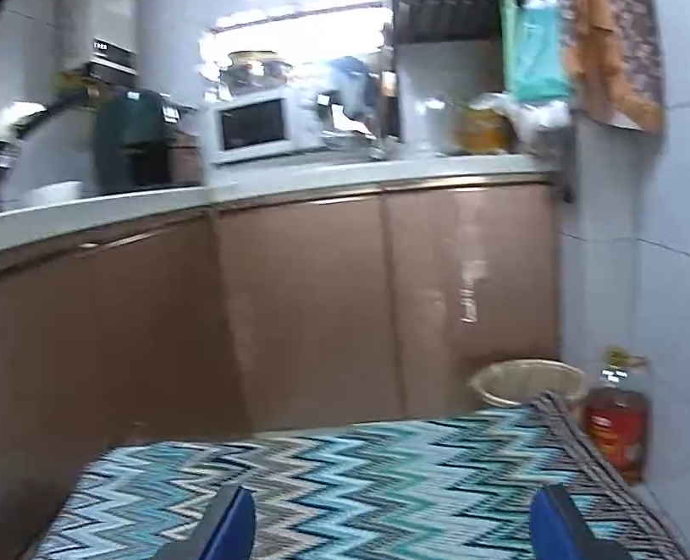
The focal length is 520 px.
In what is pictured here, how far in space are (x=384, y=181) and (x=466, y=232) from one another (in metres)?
0.248

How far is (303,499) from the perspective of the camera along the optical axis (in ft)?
1.585

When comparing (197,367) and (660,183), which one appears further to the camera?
(197,367)

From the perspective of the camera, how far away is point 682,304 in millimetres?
903

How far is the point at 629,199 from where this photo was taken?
1.088 meters

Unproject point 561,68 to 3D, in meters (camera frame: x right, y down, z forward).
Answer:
(0.450, -0.472, 0.987)

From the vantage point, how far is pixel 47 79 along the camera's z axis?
1.440m

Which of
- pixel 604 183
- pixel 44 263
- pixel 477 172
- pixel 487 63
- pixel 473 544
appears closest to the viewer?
pixel 473 544

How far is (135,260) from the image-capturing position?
91.8cm

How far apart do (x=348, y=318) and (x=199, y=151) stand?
90.5 centimetres

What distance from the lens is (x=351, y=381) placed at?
1.437 meters

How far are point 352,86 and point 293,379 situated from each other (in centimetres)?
91.4

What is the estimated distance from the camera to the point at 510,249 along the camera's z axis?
4.340 ft

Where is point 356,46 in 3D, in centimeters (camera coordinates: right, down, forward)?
(2.8, -91.5, 188.4)

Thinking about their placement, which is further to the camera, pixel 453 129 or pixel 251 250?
pixel 453 129

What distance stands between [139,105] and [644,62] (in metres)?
1.289

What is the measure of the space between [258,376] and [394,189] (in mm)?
644

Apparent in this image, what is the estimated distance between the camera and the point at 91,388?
2.363 feet

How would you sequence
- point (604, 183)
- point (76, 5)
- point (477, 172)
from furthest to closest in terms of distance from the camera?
point (76, 5), point (477, 172), point (604, 183)

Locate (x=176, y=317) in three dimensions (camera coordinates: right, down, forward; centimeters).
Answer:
(-36.5, 7.4, 107.9)

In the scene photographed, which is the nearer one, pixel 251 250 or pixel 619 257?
pixel 619 257

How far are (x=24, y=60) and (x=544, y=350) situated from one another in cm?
181.5

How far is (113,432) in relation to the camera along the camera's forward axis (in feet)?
2.474
